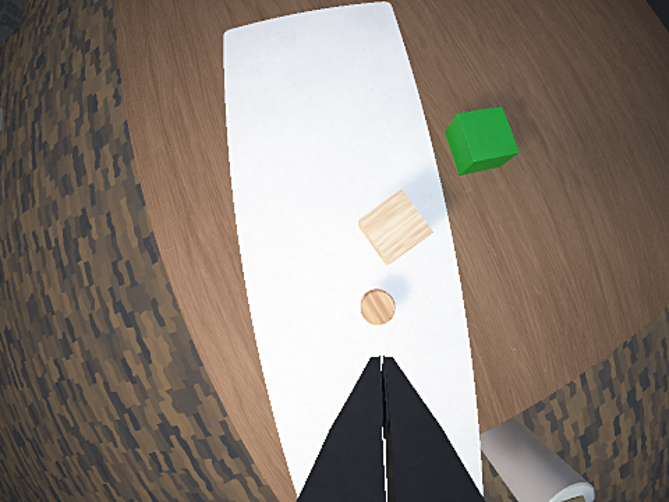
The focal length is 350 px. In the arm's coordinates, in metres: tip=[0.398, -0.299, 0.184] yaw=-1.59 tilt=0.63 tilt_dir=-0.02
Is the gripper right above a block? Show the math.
Block: pixel (393, 227)
Where the gripper would land if lowered vertically: (367, 316)
Offset right in the picture: about 0.021 m
Offset up in the picture: about 0.076 m
Picture right, in the arm's axes = (cos(yaw), sin(yaw)) = (cos(-1.59), sin(-1.59)) = (-0.019, -1.000)
Picture up, in the arm's axes = (-sin(yaw), cos(yaw)) = (1.000, -0.019)
Move = offset right * picture right + offset up * picture up = 0.021 * (-0.019, -1.000) + 0.076 * (1.000, -0.019) = (0.076, -0.022) m
Target = tip + move = (0.398, -0.299) + (0.076, -0.022) = (0.474, -0.321) m
Distance to move = sqrt(0.076^2 + (-0.022)^2) = 0.079 m
Lined up (within 0.02 m)? 0.079 >= 0.02, so no
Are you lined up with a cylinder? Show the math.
Cylinder: pixel (377, 307)
Where the gripper would land if lowered vertically: (367, 316)
Offset right in the picture: about 0.008 m
Offset up in the picture: about 0.007 m
Picture right, in the arm's axes = (cos(yaw), sin(yaw)) = (cos(-1.59), sin(-1.59)) = (-0.019, -1.000)
Picture up, in the arm's axes = (-sin(yaw), cos(yaw)) = (1.000, -0.019)
Move = offset right * picture right + offset up * picture up = 0.008 * (-0.019, -1.000) + 0.007 * (1.000, -0.019) = (0.007, -0.008) m
Target = tip + move = (0.398, -0.299) + (0.007, -0.008) = (0.405, -0.307) m
Distance to move = sqrt(0.007^2 + (-0.008)^2) = 0.011 m
Lined up (within 0.02 m)? 0.011 < 0.02, so yes
